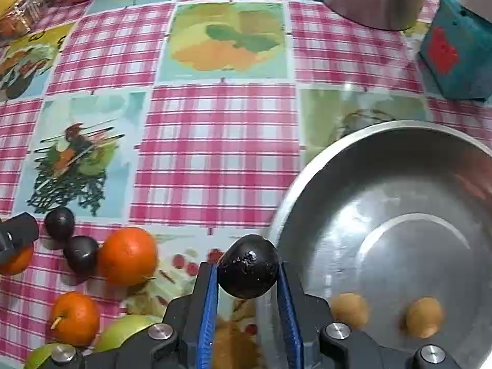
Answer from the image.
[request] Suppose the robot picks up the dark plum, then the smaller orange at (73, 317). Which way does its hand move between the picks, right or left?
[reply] left
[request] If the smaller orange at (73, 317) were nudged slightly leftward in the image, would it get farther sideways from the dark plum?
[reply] yes
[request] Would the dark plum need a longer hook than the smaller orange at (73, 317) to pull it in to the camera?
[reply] no
